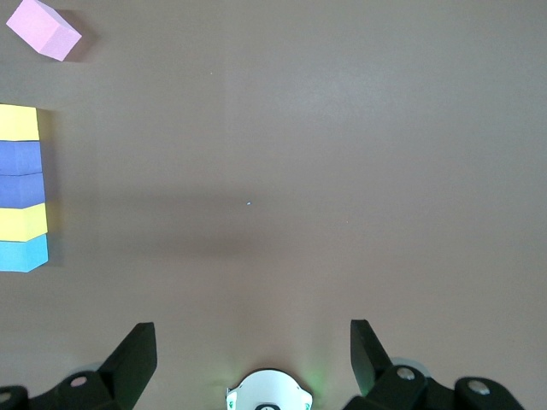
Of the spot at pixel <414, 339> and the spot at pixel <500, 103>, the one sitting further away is the spot at pixel <414, 339>.
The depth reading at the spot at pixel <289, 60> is 58.5 cm.
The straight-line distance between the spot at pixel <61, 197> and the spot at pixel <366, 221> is 60.2 cm.
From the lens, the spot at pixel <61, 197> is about 64.7 cm away.
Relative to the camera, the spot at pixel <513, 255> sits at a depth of 65.6 cm.
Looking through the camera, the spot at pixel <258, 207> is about 64.4 cm away.
